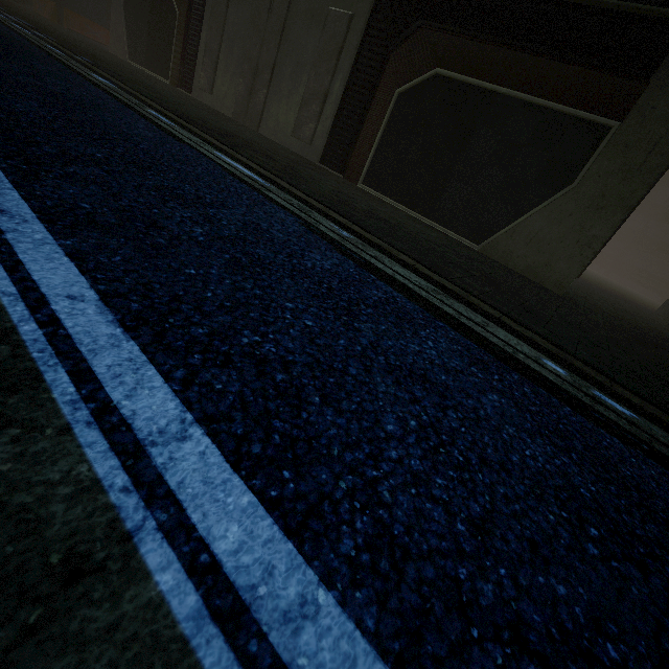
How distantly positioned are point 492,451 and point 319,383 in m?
0.96

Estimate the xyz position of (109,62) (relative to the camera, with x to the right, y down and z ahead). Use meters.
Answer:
(-8.03, -9.71, 11.92)

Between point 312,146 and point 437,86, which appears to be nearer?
point 437,86

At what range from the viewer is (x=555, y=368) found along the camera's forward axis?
3225 mm

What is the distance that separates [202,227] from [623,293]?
2611 cm

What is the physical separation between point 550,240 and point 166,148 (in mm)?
7736

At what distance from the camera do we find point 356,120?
987 centimetres

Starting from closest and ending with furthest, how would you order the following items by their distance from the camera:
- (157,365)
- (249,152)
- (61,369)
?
(61,369) < (157,365) < (249,152)

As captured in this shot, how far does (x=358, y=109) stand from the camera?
9789mm

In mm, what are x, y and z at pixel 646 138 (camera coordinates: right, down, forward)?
(5921, -3719, 6348)

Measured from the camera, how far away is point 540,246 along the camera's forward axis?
7.65 metres

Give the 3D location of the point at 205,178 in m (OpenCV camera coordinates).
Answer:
(-1.53, -1.85, 3.97)

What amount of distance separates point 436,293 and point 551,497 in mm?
2522

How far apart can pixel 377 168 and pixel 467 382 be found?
9104 millimetres

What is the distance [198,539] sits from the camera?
0.87m

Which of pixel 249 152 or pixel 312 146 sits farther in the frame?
pixel 312 146

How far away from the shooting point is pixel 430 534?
3.79 ft

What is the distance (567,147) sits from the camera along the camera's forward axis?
280 inches

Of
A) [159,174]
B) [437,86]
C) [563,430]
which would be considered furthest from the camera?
[437,86]

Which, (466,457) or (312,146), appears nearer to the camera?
(466,457)

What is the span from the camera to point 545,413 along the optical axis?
91.0 inches

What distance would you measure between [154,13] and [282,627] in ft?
71.5

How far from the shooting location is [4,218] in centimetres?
170
